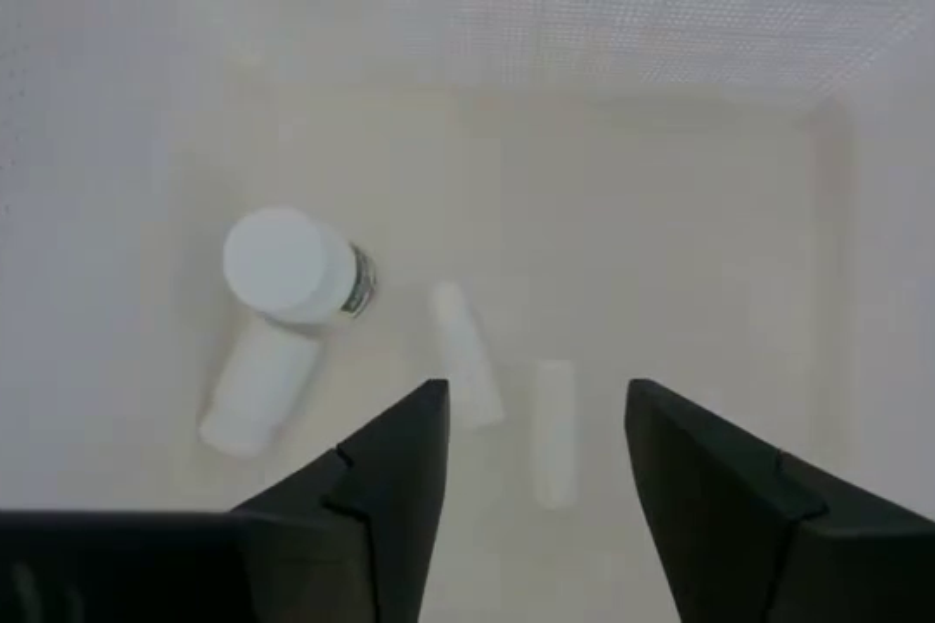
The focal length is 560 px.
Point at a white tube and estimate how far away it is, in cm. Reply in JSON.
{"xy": [274, 355], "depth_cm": 31.0}
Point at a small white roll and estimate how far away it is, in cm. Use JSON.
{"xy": [554, 424], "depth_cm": 31.0}
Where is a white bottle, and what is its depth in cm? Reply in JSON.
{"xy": [302, 276], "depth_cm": 22.9}
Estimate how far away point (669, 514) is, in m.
0.09
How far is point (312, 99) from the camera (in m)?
0.30
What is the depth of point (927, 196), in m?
0.26
